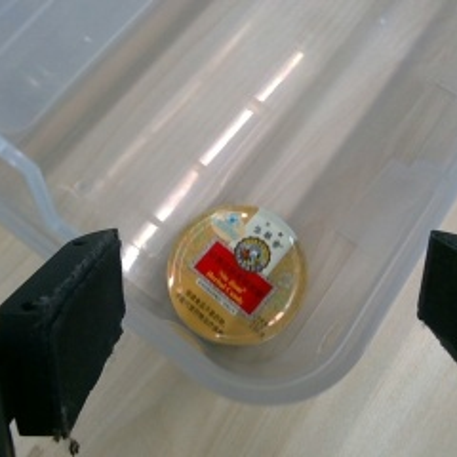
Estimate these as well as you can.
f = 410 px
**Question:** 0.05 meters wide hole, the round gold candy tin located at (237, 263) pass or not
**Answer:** No.

